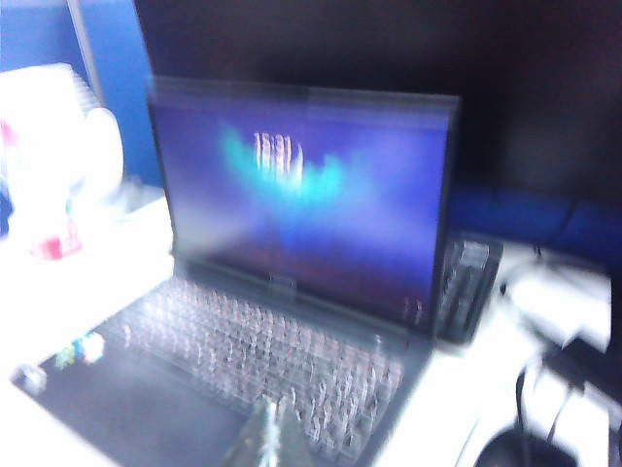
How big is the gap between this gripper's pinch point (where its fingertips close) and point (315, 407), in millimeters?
310

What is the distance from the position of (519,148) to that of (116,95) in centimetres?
85.1

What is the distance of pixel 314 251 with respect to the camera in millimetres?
467

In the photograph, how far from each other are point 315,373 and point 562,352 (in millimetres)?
227

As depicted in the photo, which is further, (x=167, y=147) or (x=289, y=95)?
(x=167, y=147)

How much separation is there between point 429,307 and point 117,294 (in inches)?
15.54

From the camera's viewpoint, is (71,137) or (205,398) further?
(71,137)

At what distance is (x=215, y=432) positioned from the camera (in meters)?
0.37

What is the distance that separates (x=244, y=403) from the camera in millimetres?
392

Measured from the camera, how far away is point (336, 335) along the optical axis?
0.46 meters

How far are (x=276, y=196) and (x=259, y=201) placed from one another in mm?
26

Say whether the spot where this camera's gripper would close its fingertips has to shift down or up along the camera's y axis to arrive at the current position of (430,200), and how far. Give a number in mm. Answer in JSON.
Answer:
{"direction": "up", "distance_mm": 64}

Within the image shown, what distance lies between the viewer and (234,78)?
22.39 inches

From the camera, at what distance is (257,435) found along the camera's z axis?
3.21 inches

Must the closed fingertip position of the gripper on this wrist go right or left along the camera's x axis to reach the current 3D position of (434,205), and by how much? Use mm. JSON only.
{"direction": "right", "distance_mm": 109}

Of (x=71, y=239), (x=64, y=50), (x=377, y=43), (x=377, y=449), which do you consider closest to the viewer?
(x=377, y=449)

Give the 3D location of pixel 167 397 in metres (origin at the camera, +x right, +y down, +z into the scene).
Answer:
(-0.135, 0.150, 0.404)

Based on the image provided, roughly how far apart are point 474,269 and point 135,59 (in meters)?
0.77

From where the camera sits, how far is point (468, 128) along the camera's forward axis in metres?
0.45

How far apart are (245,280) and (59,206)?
26.0cm

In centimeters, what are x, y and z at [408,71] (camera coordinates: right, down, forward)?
(9.3, -16.3, 44.9)

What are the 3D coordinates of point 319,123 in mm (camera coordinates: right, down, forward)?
(2, -99, 401)

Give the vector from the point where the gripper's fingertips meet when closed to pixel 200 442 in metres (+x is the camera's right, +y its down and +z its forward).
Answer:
(-0.085, 0.134, 0.266)

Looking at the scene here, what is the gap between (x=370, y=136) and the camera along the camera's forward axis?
1.243 feet

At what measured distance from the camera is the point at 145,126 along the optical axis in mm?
960

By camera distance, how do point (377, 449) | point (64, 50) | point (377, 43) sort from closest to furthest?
point (377, 449) < point (377, 43) < point (64, 50)
